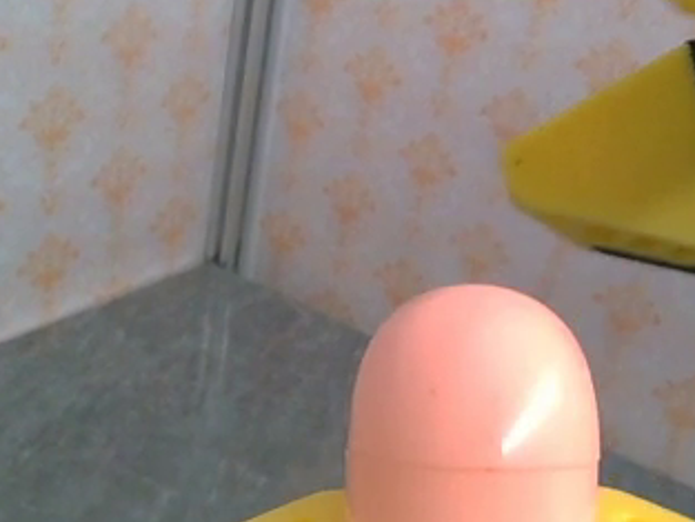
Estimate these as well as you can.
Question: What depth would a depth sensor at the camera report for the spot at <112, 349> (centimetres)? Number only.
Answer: 72.1

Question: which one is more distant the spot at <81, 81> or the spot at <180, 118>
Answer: spot at <180, 118>

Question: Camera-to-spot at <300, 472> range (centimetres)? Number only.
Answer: 61.8

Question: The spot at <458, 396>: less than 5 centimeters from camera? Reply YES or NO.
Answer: NO.

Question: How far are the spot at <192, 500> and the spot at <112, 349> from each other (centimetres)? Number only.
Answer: 18.6

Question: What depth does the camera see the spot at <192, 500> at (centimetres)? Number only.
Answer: 57.9

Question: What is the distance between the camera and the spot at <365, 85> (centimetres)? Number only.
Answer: 80.0

